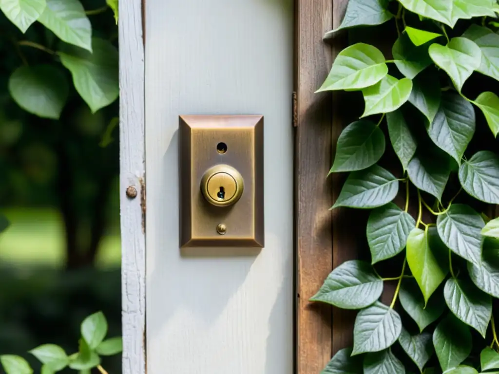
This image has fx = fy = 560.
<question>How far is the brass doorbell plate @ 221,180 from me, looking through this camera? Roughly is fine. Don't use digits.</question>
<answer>Four hundred sixty-eight millimetres</answer>
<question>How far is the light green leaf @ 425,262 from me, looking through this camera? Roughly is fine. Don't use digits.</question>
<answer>Four hundred fifty-five millimetres</answer>
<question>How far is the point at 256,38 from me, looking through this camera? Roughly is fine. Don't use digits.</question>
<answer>Four hundred eighty-nine millimetres</answer>
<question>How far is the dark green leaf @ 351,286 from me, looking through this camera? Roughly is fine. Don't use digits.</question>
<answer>Four hundred sixty-six millimetres</answer>
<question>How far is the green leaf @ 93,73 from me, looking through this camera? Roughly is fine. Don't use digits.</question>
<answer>Five hundred eighteen millimetres</answer>
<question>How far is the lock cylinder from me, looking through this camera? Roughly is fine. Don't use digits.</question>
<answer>Four hundred sixty-eight millimetres</answer>
